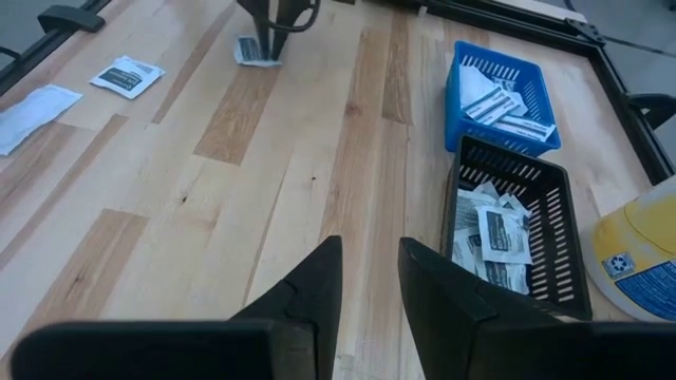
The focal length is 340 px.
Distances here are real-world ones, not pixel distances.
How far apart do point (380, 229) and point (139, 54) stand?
0.329 metres

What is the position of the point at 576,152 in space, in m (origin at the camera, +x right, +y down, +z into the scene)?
(0.304, -0.053, 0.440)

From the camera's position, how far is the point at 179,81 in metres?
0.369

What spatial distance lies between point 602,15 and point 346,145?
378.7 centimetres

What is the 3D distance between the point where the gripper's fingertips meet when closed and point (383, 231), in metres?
0.205

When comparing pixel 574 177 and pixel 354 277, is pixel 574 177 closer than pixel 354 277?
No

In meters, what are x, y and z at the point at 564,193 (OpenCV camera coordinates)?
(0.205, 0.000, 0.312)

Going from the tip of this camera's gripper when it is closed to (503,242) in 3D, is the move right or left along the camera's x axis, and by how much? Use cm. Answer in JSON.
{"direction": "right", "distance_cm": 13.3}

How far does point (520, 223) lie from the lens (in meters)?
0.318

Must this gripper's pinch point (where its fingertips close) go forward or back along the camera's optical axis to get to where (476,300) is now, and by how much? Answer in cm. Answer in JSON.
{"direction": "back", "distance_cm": 4.4}

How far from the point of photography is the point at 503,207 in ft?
1.064

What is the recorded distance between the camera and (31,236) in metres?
0.250

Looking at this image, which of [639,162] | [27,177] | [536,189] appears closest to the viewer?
[27,177]

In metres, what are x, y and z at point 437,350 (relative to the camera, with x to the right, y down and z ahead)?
(0.021, 0.035, 0.075)

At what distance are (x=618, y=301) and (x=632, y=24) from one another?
386.7 cm

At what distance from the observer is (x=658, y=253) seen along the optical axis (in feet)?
0.883

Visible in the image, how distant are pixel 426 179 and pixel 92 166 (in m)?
0.309

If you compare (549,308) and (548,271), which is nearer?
(549,308)

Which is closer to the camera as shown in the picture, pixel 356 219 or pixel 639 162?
pixel 356 219

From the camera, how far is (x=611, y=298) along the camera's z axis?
12.23 inches

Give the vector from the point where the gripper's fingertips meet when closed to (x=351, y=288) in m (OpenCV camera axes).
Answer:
(-0.002, 0.058, 0.166)

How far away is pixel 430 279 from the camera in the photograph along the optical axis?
7.8cm

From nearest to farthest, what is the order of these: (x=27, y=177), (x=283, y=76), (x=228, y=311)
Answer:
(x=228, y=311) < (x=27, y=177) < (x=283, y=76)

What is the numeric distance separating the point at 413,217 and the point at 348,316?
11.5 cm

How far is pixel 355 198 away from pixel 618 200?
324mm

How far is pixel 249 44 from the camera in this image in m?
0.429

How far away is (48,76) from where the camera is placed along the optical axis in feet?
1.107
